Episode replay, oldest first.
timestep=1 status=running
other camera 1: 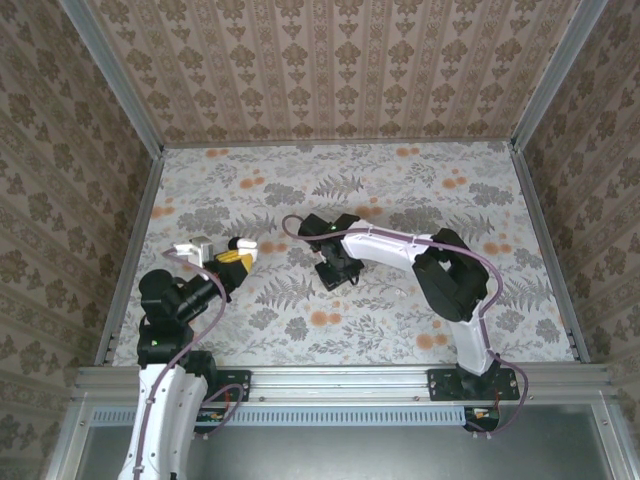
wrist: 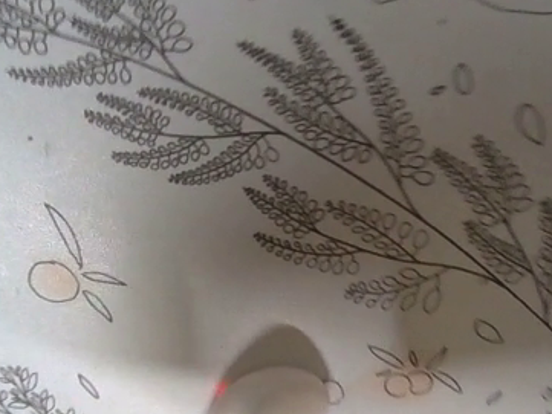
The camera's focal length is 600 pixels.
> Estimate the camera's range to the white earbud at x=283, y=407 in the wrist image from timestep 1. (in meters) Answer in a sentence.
It's roughly 0.108m from the lens.
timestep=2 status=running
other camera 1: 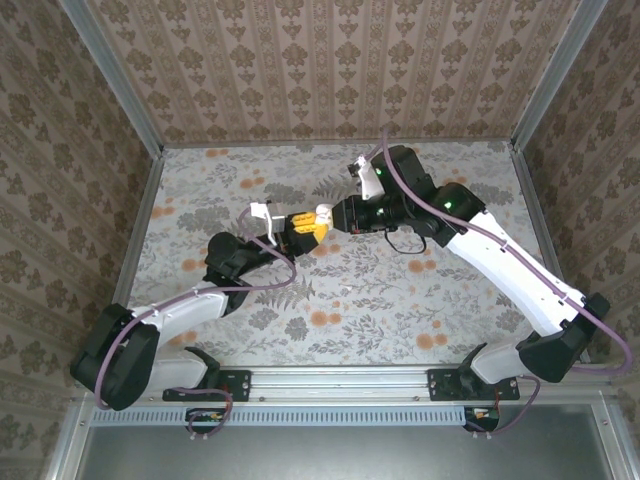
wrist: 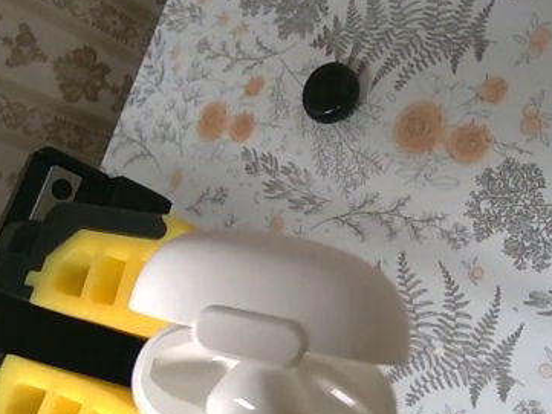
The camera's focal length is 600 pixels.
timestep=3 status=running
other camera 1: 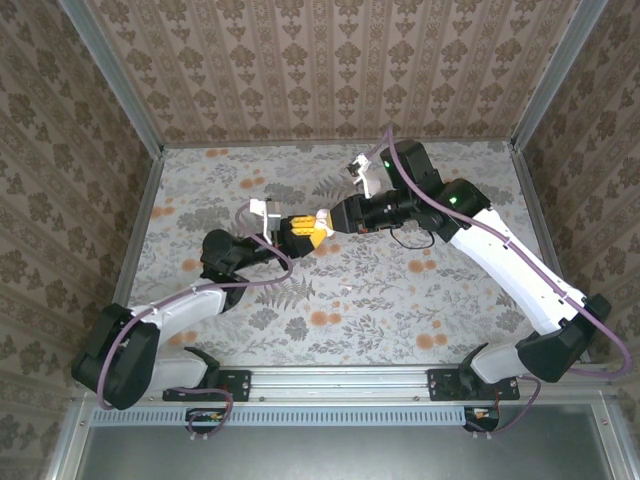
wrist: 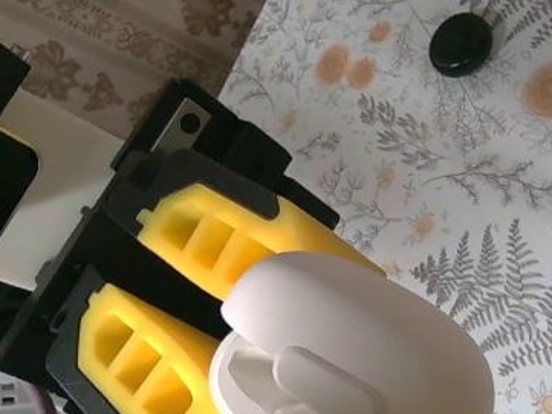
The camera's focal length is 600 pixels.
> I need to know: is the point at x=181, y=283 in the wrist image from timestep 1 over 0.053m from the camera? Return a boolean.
True
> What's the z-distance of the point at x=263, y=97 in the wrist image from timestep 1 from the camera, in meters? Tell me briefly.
Estimated at 0.091m.
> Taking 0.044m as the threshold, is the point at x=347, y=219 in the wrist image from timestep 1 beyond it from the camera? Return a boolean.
True
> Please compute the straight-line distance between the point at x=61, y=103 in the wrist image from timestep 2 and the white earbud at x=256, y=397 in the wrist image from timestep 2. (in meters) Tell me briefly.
About 0.676m apart.
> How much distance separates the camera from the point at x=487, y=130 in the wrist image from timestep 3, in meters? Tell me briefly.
Estimated at 0.437m.
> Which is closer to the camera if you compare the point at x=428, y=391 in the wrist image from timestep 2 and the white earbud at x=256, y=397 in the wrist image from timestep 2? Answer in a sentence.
The white earbud at x=256, y=397 in the wrist image from timestep 2 is the nearer one.
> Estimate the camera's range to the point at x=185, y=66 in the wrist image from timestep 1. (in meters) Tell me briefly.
Estimated at 0.090m.
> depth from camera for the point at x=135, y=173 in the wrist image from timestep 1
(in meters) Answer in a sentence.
It's 0.095m away.
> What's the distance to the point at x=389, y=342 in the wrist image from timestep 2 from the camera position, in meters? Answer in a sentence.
The camera is 0.095m from the point at x=389, y=342 in the wrist image from timestep 2.
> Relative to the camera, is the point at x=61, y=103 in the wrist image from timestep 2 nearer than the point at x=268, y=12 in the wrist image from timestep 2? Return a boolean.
False
